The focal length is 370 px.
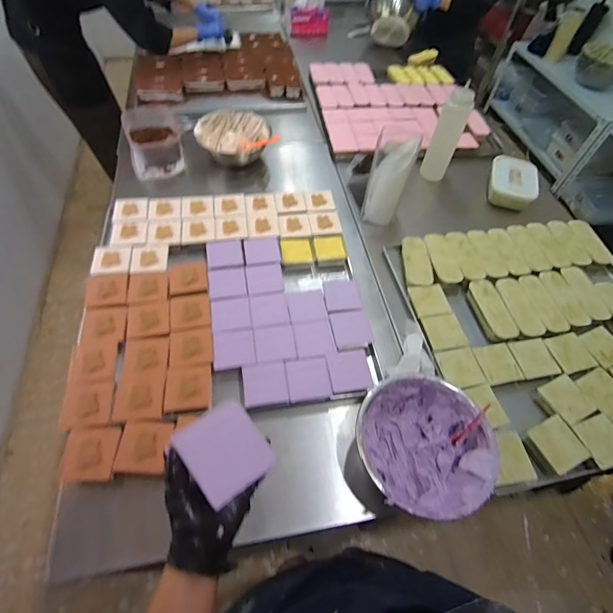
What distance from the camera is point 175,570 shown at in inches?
14.22

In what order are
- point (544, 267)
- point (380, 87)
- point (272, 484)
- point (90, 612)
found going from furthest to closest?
point (380, 87)
point (90, 612)
point (544, 267)
point (272, 484)

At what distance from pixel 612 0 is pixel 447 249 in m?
2.038

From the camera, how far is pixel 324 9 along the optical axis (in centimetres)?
156.7

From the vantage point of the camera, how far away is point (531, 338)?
79.1 cm

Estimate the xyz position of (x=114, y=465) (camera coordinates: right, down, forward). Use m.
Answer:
(-0.319, 0.265, 0.611)

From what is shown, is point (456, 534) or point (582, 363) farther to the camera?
point (456, 534)

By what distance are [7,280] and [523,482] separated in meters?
1.736

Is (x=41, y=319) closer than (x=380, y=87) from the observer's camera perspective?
No

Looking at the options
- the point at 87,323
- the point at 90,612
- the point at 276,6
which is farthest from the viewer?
the point at 276,6

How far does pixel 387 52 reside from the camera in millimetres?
1543

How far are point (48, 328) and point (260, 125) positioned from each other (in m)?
1.171

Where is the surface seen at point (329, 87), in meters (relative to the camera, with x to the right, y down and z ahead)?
(0.082, -0.783, 1.313)

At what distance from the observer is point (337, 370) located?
0.726 meters

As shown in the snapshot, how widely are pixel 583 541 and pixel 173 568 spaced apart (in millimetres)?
1409

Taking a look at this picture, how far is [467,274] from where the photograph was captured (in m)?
0.886

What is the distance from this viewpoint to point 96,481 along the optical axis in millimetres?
591

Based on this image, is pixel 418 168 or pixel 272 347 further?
pixel 418 168

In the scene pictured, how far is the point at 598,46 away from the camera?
1862 mm

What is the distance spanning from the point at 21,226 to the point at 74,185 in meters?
0.582

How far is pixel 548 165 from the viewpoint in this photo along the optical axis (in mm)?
2109

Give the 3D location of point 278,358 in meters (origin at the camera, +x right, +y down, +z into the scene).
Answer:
(-0.056, 0.104, 0.735)

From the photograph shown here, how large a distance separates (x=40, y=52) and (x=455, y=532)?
85.35 inches
